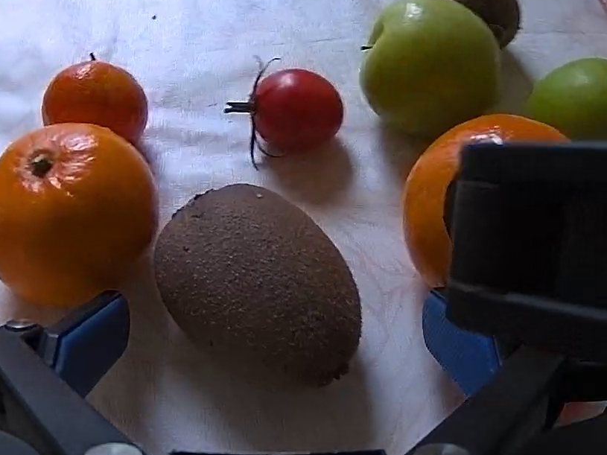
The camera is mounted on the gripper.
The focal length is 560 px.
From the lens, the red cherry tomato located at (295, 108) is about 19.7 cm away.
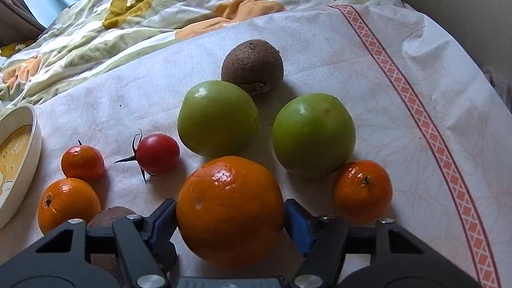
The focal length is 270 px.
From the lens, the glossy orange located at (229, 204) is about 11.0 cm away.
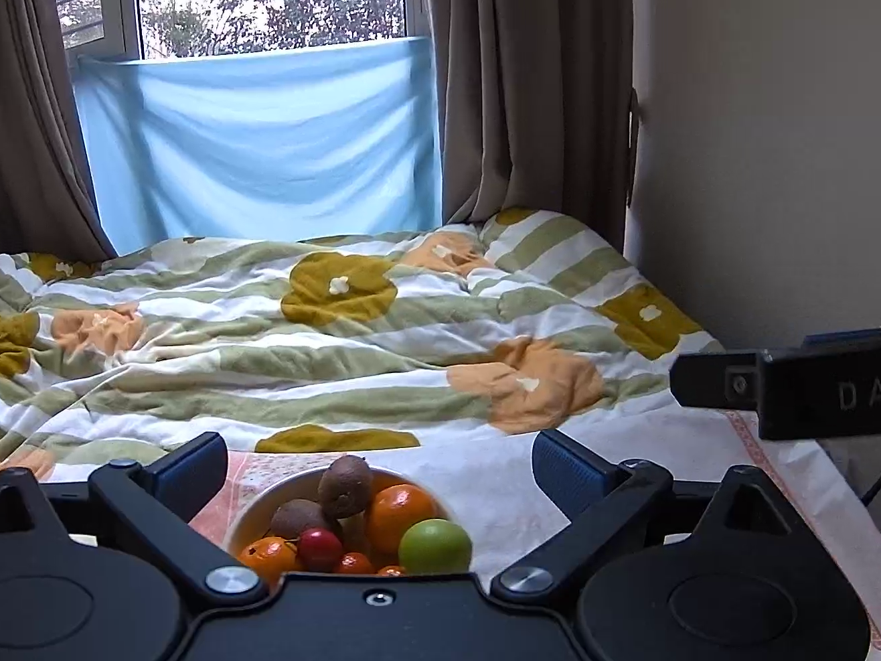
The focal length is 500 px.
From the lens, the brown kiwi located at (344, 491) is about 39.2 cm away.
